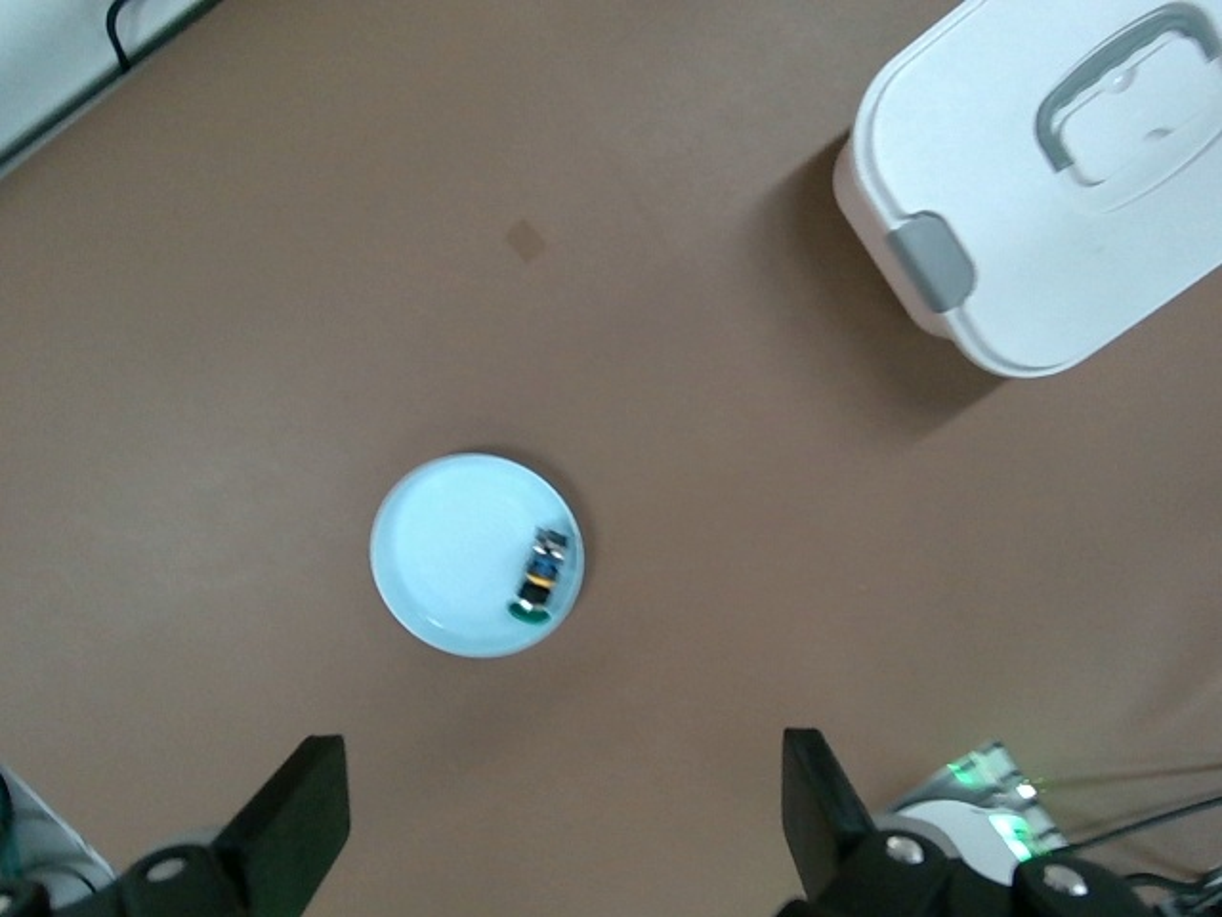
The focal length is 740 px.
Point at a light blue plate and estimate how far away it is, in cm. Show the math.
Location: (455, 524)
Edge pixels: (371, 554), (583, 554)
Apparent size = 583 - 371 = 212 px
Real size: about 18.7 cm
Depth = focal length * real size / apparent size = 740 * 18.7 / 212 = 65.3 cm
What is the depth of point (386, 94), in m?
0.59
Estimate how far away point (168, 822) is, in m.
0.71
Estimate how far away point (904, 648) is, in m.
0.70
